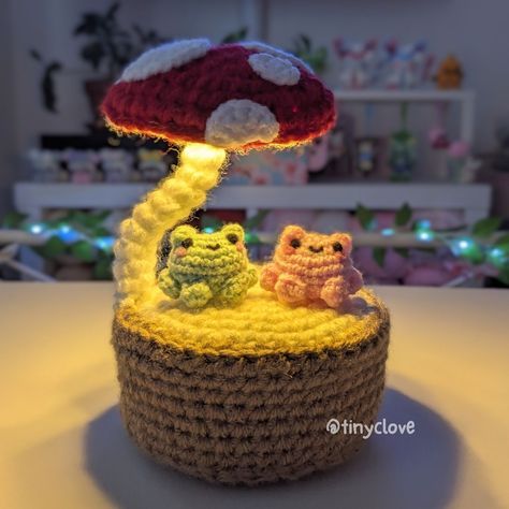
[request] The red mushroom cap seen at (x=220, y=97) is how far from the camera? Tell me briefly.
[reply] About 43.8 centimetres from the camera.
[request] Report the depth value at the brown crochet basket seen at (x=248, y=404). Answer in a sentence.
[reply] It's roughly 44.1 centimetres from the lens.
[request] From the camera, how far is point (x=352, y=330)? Tell me briefly.
[reply] 45.3 centimetres from the camera.
